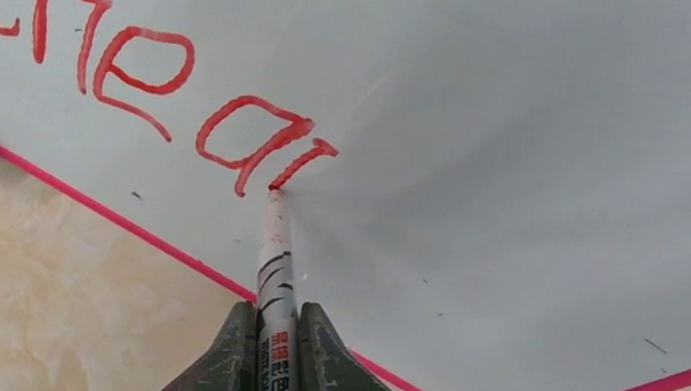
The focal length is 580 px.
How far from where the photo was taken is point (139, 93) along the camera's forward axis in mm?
177

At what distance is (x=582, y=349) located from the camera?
0.195 metres

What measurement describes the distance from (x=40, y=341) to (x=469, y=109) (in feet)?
0.769

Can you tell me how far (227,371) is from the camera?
9.2 cm

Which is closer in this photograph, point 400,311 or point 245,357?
point 245,357

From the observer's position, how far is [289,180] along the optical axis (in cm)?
18.4

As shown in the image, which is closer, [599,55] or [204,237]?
[599,55]

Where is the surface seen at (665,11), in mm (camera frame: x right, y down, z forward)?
(59, -34, 114)

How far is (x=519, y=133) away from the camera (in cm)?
14.4

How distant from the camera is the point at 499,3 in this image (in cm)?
12.3

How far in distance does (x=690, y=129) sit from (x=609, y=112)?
0.016m

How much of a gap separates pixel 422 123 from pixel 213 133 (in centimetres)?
6.7

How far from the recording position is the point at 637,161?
0.454 ft

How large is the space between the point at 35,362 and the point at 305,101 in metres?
0.208

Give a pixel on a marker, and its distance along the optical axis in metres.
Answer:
(274, 248), 0.154 metres

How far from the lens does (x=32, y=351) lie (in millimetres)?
265

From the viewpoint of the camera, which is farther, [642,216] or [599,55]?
[642,216]

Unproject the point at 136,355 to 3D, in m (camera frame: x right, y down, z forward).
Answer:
(-0.103, 0.079, 0.270)
